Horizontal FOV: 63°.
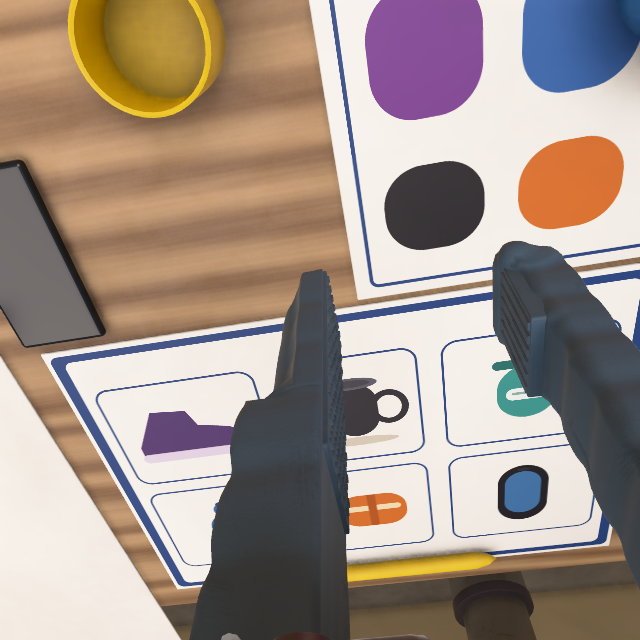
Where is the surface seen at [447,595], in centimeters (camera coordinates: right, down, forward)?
(49.0, 105.9, 198.6)

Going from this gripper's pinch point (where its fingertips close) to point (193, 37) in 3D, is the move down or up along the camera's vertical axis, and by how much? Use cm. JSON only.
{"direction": "up", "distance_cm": 16.9}

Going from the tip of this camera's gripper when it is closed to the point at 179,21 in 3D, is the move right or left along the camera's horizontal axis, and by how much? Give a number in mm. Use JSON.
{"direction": "left", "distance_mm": 91}

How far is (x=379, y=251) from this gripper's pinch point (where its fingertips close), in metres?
0.20

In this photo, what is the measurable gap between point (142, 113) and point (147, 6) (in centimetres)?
6.9

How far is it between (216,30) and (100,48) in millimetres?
73

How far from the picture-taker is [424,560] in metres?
0.60

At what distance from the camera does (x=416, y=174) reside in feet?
1.20

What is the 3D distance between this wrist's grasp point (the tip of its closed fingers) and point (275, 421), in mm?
86

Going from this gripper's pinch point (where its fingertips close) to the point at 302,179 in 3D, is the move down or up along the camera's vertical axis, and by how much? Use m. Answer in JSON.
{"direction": "up", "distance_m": 0.095}

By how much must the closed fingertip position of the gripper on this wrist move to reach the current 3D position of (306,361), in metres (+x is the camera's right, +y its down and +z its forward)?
(-0.010, 0.017, -0.058)

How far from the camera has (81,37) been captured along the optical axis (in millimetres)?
285

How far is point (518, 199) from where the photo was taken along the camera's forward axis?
1.226 feet

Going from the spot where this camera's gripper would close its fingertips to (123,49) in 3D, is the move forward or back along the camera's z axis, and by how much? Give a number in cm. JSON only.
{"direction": "forward", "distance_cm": 11.7}

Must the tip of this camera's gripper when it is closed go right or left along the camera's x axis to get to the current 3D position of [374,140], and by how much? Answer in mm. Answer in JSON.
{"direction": "right", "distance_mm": 31}

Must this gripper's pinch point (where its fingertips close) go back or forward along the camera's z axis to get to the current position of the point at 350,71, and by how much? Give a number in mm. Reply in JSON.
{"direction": "forward", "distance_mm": 125}

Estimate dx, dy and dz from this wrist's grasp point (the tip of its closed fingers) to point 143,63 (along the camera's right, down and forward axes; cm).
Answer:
(-11.7, -15.7, 12.2)

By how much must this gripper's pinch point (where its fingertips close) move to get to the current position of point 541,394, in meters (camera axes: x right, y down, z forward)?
(0.064, 0.028, -0.041)

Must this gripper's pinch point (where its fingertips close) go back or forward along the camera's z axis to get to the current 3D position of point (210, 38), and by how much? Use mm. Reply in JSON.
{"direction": "forward", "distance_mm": 75}

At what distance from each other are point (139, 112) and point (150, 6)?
0.07 meters
